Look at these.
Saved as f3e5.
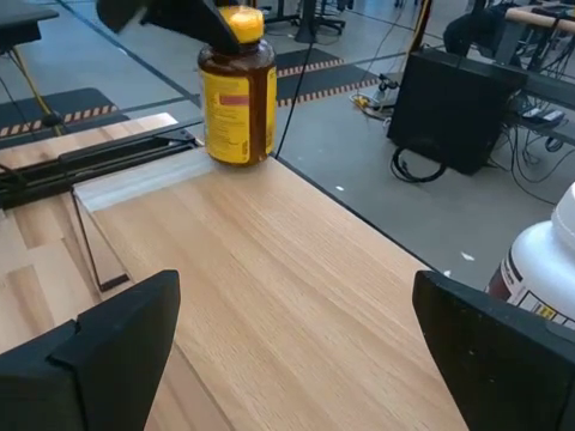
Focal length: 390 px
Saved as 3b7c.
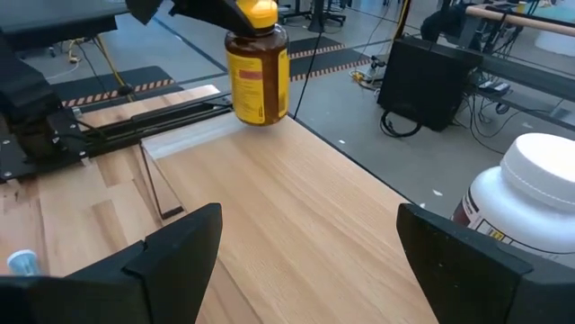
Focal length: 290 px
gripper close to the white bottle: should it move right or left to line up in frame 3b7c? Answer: right
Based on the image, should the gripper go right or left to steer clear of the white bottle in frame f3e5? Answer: left
